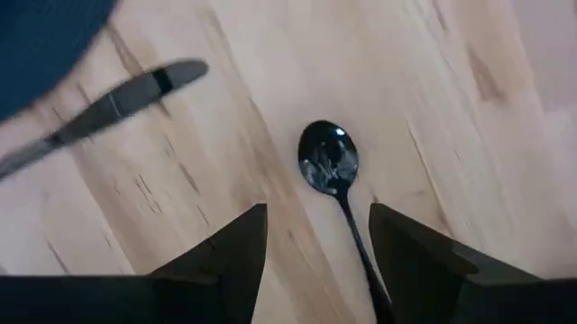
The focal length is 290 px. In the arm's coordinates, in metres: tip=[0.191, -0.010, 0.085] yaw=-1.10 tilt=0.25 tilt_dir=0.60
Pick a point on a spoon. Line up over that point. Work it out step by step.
Spoon: pixel (335, 180)
Going straight down, the gripper lands at: (310, 177)
Error right in the image ≈ 0.017 m
Error up in the image ≈ -0.002 m
Image right, in the arm's axes = (cos(yaw), sin(yaw)) = (cos(-1.10), sin(-1.10)) = (0.454, -0.891)
Image up, in the arm's axes = (-sin(yaw), cos(yaw)) = (0.891, 0.454)
Move = error right × image right + error up × image up = 0.017 × (0.454, -0.891) + (-0.002) × (0.891, 0.454) = (0.006, -0.016) m
New position = tip + move = (0.191, -0.010) + (0.006, -0.016) = (0.197, -0.026) m
Distance to move = √(0.006² + (-0.016)²) = 0.017 m
Lined up before moving (within 0.02 m)? 0.017 < 0.02, so yes
